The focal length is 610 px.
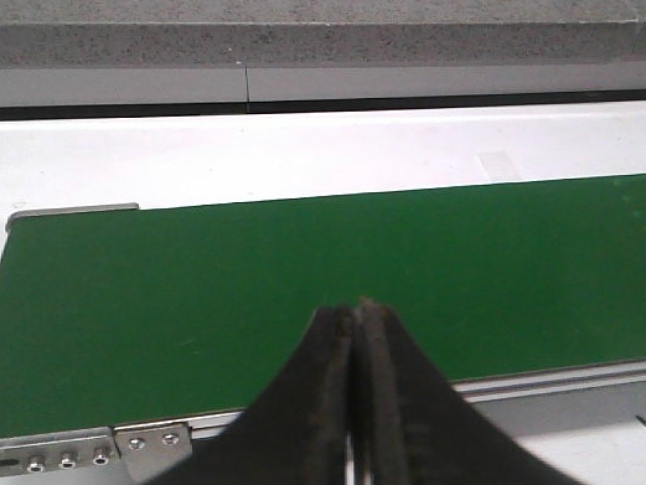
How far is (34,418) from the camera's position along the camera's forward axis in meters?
0.300

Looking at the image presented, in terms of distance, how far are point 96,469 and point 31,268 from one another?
11.9 centimetres

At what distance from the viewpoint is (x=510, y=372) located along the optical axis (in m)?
0.321

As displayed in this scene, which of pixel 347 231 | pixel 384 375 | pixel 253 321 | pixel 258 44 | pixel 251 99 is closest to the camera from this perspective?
pixel 384 375

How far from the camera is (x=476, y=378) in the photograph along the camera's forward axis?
318 mm

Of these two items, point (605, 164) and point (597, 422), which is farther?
point (605, 164)

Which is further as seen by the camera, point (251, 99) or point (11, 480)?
point (251, 99)

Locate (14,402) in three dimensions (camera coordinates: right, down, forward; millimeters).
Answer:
(-147, 76, 306)

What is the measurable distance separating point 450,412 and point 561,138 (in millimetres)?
564

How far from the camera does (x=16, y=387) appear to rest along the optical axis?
31.1cm

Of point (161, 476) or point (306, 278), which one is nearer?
point (161, 476)

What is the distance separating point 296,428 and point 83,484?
0.324 meters

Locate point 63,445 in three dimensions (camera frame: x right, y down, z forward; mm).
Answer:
(-119, 93, 294)

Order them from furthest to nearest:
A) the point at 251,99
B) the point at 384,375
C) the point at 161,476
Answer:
the point at 251,99
the point at 384,375
the point at 161,476

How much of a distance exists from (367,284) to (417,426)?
290mm

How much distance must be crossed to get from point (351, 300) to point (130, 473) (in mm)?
144

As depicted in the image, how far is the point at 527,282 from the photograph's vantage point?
365 millimetres

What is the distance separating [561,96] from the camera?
623 millimetres

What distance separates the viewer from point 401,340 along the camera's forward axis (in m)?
0.096

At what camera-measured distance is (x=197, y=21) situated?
516mm

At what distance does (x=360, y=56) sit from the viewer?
21.81 inches

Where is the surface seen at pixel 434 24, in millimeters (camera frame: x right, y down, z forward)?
(100, -196, 533)

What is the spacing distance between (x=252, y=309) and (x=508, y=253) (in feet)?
0.536
